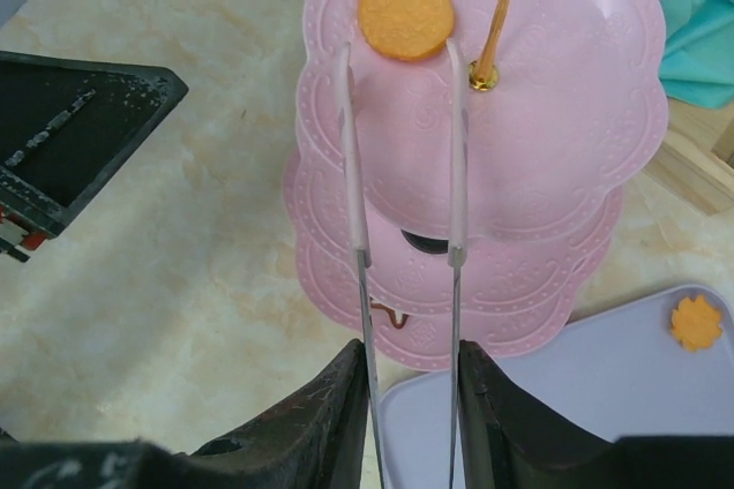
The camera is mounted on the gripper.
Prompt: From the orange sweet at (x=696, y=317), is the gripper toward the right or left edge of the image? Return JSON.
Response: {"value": "left"}

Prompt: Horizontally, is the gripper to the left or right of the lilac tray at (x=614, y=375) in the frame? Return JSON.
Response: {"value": "left"}

